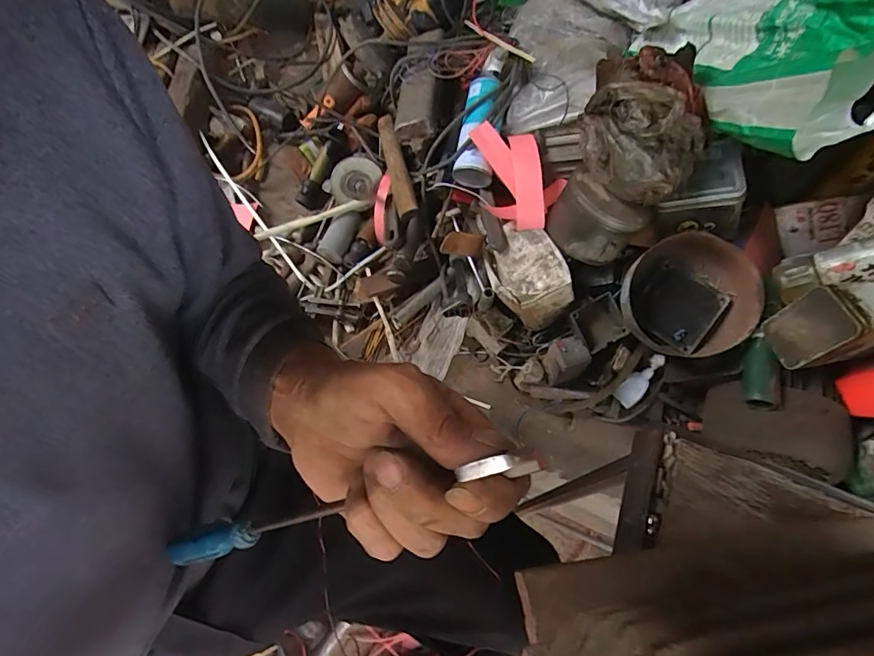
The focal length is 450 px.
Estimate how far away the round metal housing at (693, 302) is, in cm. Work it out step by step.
Edges: (620, 294), (764, 294)
Real size ≈ 21.2 cm
Size in the image = 764 - 620 = 144 px
Depth = focal length × real size / size in the image = 450 × 21.2 / 144 = 66.2 cm
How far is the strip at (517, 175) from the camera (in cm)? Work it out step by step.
Edges: (520, 134), (520, 230)
Real size ≈ 15.2 cm
Size in the image = 230 - 134 = 96 px
Depth = focal length × real size / size in the image = 450 × 15.2 / 96 = 71.2 cm
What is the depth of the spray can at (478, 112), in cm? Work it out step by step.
Edges: (493, 49), (476, 189)
Real size ≈ 23.2 cm
Size in the image = √((493 - 476)² + (189 - 49)²) = 141 px
Depth = focal length × real size / size in the image = 450 × 23.2 / 141 = 74.0 cm
